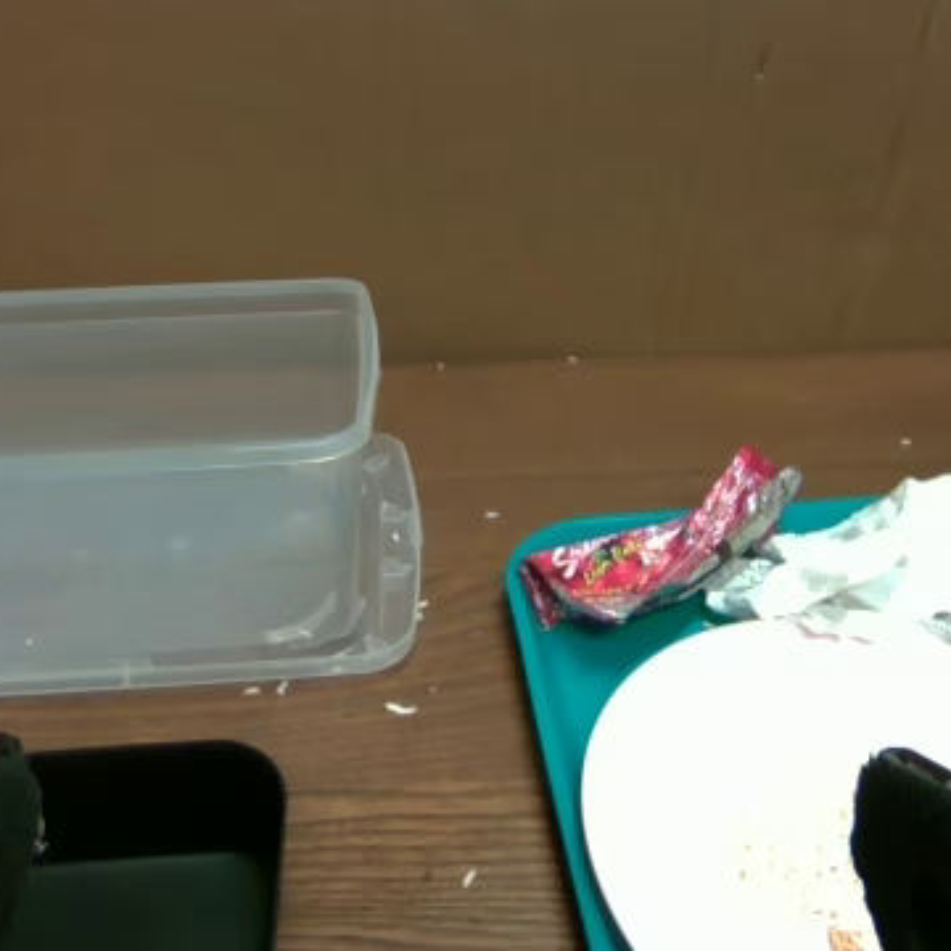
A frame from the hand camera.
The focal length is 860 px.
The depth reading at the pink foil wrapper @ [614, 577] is 36.4 centimeters.
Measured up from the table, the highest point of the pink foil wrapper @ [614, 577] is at 4.5 centimeters.
